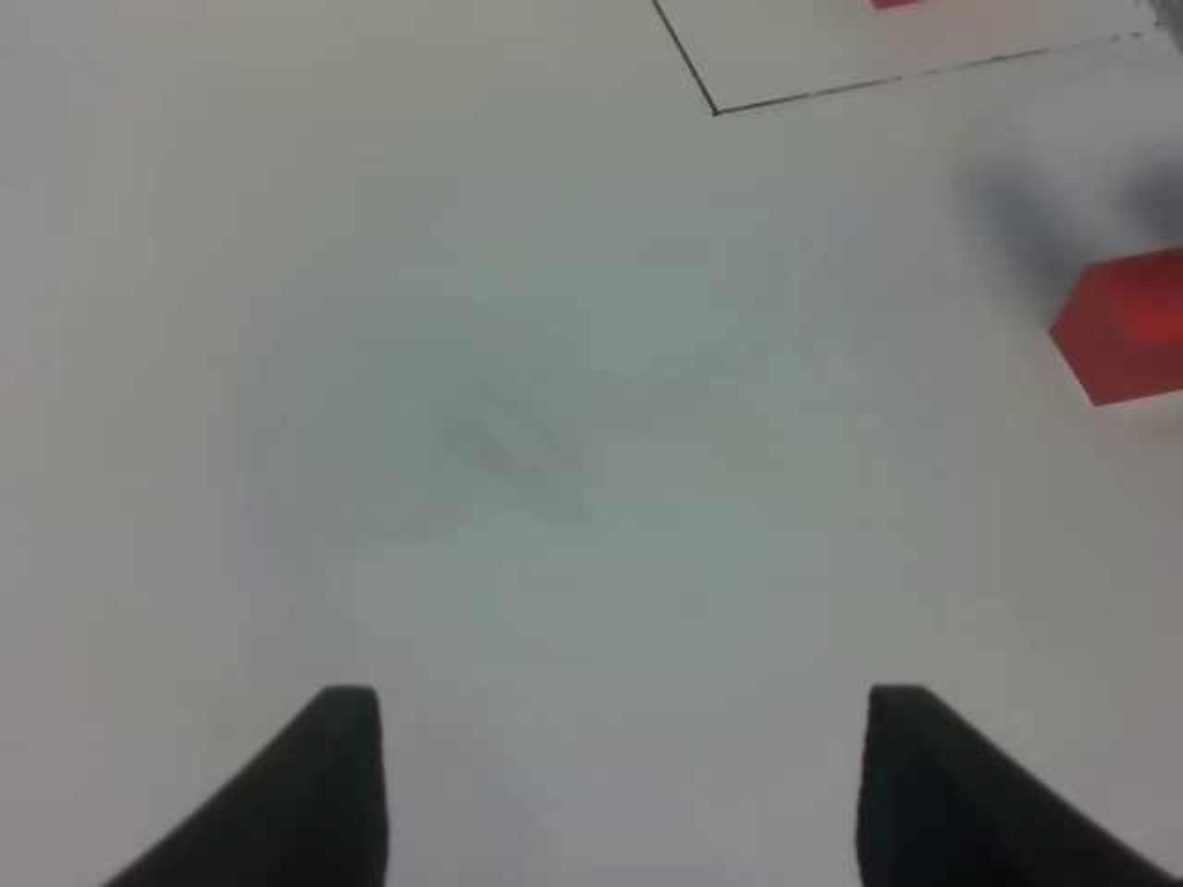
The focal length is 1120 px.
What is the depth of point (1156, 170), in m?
0.52
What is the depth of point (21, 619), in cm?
37.4
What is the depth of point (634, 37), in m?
0.57
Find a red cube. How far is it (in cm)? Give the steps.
Position in the image: (1128, 324)
Edges: (1110, 261), (1135, 398)
Span in pixels = sqrt((1135 - 1110)^2 + (398 - 261)^2) = 139 px
Real span ≈ 5.5 cm
Distance = focal length * real span / span in pixels = 1120 * 5.5 / 139 = 44.3 cm
